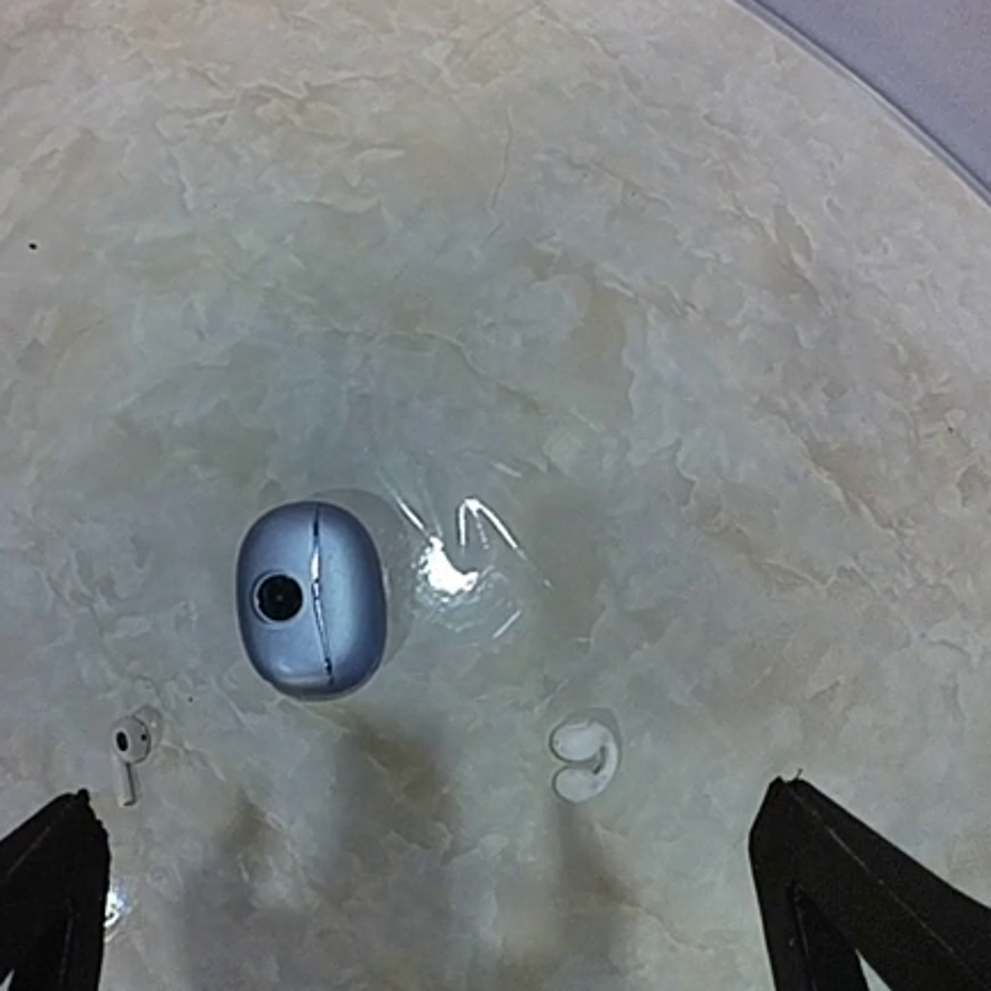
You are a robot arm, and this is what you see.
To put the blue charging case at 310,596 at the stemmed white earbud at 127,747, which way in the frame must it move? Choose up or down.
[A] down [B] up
[A]
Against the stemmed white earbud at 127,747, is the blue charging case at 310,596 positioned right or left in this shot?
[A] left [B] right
[B]
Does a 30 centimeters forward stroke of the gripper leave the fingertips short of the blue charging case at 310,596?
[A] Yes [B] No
[B]
